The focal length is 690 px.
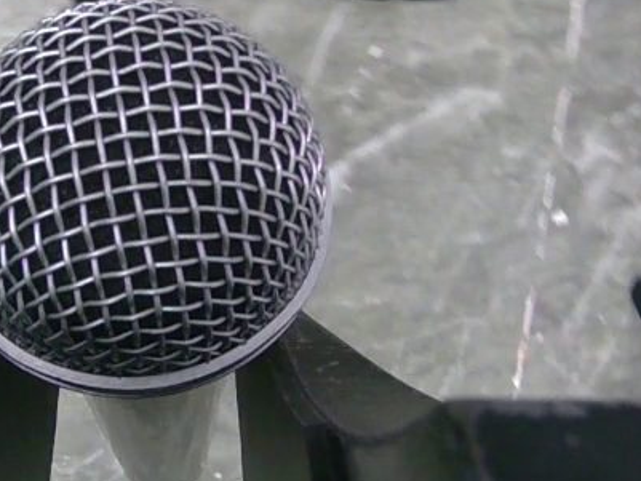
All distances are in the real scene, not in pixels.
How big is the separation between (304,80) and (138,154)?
24.1 centimetres

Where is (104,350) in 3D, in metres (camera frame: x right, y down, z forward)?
(-0.026, 0.014, 0.082)

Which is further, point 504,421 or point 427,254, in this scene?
point 427,254

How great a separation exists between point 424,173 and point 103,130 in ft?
0.894

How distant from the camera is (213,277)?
0.082m

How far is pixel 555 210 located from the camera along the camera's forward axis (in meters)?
0.368

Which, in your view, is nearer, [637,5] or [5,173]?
[5,173]

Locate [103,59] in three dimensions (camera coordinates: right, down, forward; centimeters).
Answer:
(-2.6, -2.2, 8.0)

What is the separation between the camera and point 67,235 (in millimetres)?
76

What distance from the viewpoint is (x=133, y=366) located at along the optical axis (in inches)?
3.33

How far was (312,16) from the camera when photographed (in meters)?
0.305

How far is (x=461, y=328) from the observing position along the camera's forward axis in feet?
1.183

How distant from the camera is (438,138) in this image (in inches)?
13.30

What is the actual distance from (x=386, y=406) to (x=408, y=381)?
28.7 cm

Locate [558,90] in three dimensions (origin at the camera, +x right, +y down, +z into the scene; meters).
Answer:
(0.113, -0.073, 0.356)

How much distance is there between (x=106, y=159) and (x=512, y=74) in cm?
30.1

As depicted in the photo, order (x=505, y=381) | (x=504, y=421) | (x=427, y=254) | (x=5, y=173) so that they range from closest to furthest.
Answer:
1. (x=504, y=421)
2. (x=5, y=173)
3. (x=427, y=254)
4. (x=505, y=381)

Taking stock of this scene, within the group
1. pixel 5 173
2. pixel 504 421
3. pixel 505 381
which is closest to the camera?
pixel 504 421

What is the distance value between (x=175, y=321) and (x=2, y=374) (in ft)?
0.076

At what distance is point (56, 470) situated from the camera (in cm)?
30.1

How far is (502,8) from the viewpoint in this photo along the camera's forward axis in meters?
0.338

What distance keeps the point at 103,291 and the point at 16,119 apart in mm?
23

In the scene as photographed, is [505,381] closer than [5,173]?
No
